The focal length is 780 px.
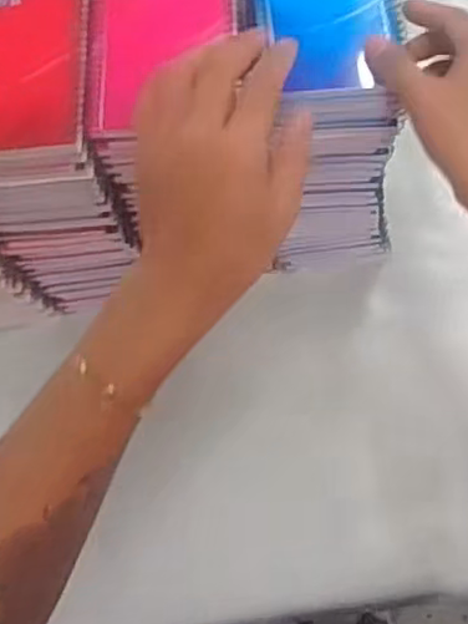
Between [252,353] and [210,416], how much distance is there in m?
0.063

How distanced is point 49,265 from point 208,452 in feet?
0.646

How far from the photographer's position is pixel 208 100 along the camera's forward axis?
403mm

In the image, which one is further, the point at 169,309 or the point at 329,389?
the point at 329,389

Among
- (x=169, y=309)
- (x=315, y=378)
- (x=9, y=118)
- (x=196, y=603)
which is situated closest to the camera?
(x=169, y=309)

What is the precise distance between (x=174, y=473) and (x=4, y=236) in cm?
22.5

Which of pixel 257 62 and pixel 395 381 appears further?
pixel 395 381

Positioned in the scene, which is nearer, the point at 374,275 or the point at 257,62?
the point at 257,62

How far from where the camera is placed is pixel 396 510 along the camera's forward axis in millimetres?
606

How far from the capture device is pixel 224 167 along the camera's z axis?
1.283 feet

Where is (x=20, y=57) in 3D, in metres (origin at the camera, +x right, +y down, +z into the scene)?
(-0.133, -0.162, 0.509)

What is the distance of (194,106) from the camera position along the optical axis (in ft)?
1.321

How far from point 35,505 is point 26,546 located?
0.75 inches

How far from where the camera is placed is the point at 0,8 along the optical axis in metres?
0.529

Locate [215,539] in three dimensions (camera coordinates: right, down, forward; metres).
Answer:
(-0.012, 0.176, 0.617)

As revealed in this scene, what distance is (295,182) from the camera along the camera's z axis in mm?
421

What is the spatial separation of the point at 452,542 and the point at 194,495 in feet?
0.681

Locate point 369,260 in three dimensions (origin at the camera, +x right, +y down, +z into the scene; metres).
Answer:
(0.120, -0.045, 0.676)

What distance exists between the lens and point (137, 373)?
1.330 feet

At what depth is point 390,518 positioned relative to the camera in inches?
23.79

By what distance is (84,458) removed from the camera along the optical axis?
407mm

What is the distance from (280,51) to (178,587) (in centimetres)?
39.8

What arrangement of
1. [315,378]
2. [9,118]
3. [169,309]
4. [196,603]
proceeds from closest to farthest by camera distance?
[169,309], [9,118], [196,603], [315,378]
